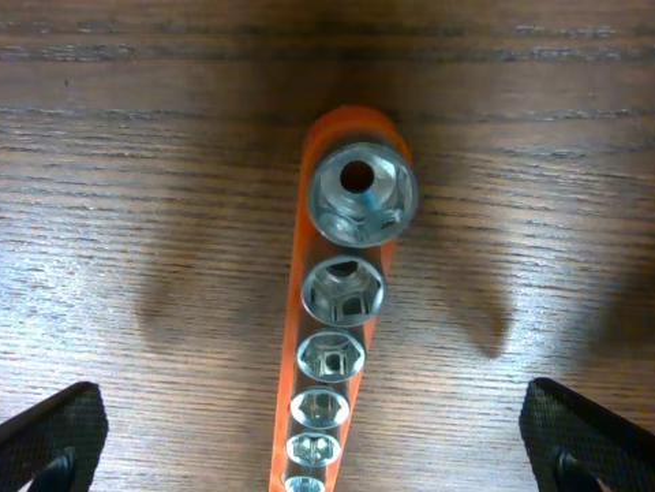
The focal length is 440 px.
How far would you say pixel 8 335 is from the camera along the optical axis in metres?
0.105

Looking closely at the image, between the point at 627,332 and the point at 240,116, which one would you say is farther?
the point at 627,332

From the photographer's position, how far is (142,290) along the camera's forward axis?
9.8 centimetres

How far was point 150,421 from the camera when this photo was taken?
118 mm

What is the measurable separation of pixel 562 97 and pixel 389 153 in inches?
1.43

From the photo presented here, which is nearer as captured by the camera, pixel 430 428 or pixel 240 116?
pixel 240 116

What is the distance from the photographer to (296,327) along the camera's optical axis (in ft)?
0.280

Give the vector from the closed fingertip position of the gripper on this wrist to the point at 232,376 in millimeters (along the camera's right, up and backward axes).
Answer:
(-20, 2, -14)

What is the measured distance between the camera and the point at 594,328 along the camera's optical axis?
10.0 centimetres

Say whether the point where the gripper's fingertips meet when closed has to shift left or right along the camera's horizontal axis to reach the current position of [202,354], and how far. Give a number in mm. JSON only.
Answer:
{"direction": "left", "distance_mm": 27}

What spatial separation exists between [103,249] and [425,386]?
3.19 inches

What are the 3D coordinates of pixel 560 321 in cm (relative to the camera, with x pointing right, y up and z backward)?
(5.2, -1.7, -10.0)

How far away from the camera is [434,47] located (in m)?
0.074

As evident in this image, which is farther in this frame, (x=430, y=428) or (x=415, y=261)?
(x=430, y=428)

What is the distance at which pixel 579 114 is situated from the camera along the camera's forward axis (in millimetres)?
79

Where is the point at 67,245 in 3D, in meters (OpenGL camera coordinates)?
(-0.055, 0.000, -0.092)

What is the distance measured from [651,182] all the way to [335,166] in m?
0.063

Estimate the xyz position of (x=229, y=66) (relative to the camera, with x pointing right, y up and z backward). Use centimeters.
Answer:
(-1.7, 3.1, -7.5)

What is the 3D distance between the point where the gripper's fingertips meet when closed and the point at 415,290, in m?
0.033

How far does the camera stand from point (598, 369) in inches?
4.18

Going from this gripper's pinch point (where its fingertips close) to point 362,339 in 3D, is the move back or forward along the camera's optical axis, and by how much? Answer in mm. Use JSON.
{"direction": "back", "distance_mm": 17}

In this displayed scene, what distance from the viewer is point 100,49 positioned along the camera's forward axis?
75 mm

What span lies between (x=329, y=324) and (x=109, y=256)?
52mm

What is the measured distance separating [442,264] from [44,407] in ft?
0.263

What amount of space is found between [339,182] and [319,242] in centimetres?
1.0
